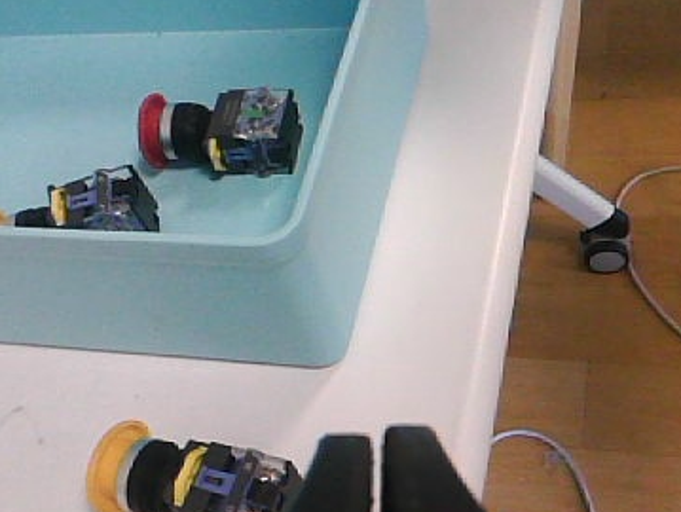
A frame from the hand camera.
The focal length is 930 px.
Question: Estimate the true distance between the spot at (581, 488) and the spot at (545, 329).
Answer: About 23.7cm

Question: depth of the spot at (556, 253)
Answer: About 134.2cm

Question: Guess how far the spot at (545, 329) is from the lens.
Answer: About 127.0cm

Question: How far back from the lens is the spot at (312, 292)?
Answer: About 34.6cm

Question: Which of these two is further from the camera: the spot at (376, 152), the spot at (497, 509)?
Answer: The spot at (497, 509)

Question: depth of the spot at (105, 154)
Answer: About 51.3cm

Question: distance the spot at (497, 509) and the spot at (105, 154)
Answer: About 78.8cm

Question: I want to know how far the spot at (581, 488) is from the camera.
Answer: About 111.8cm

